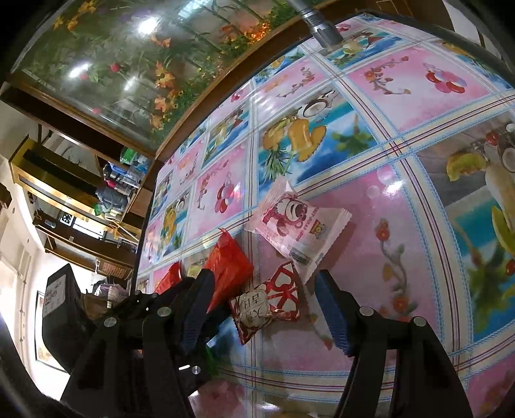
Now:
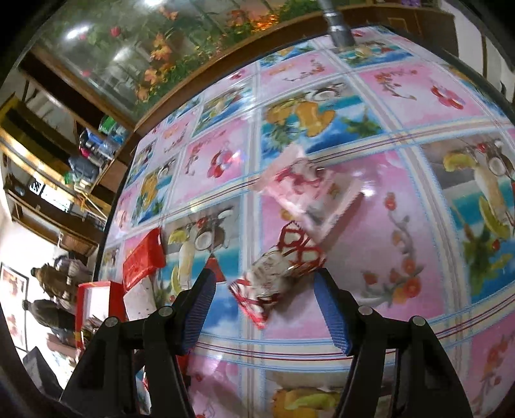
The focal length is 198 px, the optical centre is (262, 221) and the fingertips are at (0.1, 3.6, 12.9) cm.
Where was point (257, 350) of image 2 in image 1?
[259, 376]
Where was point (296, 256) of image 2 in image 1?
[279, 303]
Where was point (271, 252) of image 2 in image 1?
[260, 290]
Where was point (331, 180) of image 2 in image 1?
[314, 217]
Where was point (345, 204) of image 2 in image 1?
[331, 241]
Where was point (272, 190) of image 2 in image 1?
[261, 231]
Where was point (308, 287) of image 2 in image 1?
[297, 328]
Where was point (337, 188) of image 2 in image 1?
[321, 225]
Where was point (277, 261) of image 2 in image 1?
[262, 301]
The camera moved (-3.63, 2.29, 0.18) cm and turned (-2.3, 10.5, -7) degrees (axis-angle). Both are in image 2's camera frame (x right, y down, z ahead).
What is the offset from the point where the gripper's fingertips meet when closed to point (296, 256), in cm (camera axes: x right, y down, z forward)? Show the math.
In image 1: (279, 303)
Lens distortion: small
With the camera's turn undone = (279, 303) rotated by (2.3, -10.5, 7) degrees = (233, 293)
Shift in x = 233 - 296 = -63 px
Pixels from centre = 233 - 262 = -29 px
Depth = (focal length × move right - pixels from centre × move ahead) / shift = (198 × (-3.63) - (-29) × 0.18) / (-63) = (-718.74 - (-5.22)) / (-63) = -713.52 / (-63) = 11.3 cm
Right of the camera = (x - centre x) × depth / focal length = (296 - 262) × 11.3 / 198 = 1.9 cm
Down from the camera = (y - centre y) × depth / focal length = (256 - 221) × 11.3 / 198 = 2.0 cm
Offset = (right, down, depth) - fingertips = (1.9, 2.0, 11.3) - (0.1, 3.6, 12.9) = (1.8, -1.6, -1.6) cm
Between the fingers? no
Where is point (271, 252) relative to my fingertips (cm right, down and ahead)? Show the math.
In image 1: (260, 290)
Lens distortion: small
With the camera's turn undone = (260, 290) rotated by (2.3, -10.5, 7) degrees = (215, 280)
Shift in x = 215 - 271 = -56 px
Pixels from centre = 215 - 262 = -47 px
Depth = (focal length × move right - pixels from centre × move ahead) / shift = (198 × (-3.63) - (-47) × 0.18) / (-56) = (-718.74 - (-8.46)) / (-56) = -710.28 / (-56) = 12.7 cm
Right of the camera = (x - centre x) × depth / focal length = (271 - 262) × 12.7 / 198 = 0.6 cm
Down from the camera = (y - centre y) × depth / focal length = (252 - 221) × 12.7 / 198 = 2.0 cm
Offset = (right, down, depth) - fingertips = (0.6, 2.0, 12.7) - (0.1, 3.6, 12.9) = (0.5, -1.6, -0.2) cm
Between the fingers? maybe
